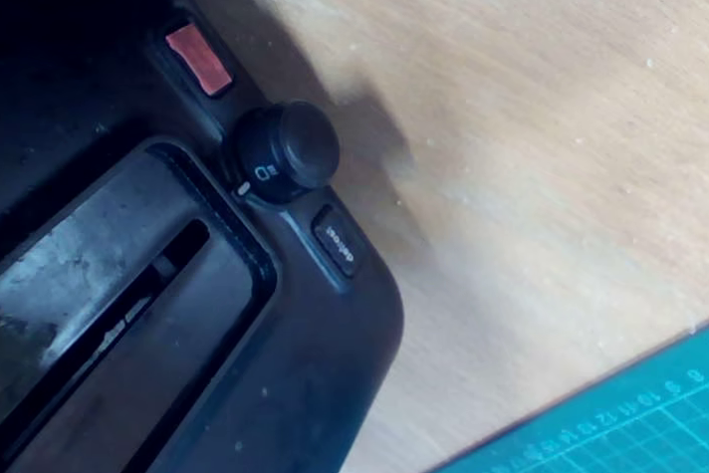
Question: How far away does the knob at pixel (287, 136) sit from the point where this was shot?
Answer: 26 cm.

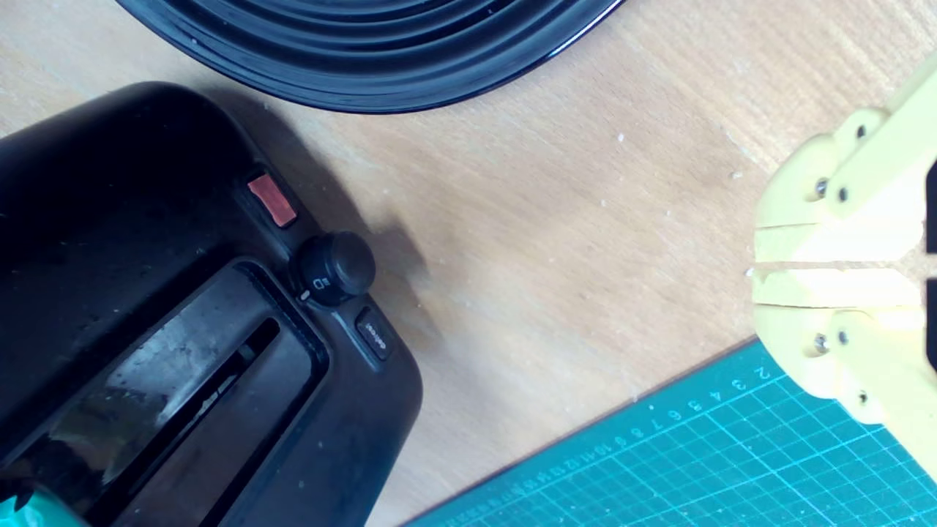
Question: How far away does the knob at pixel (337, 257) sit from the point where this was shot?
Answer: 26 cm.

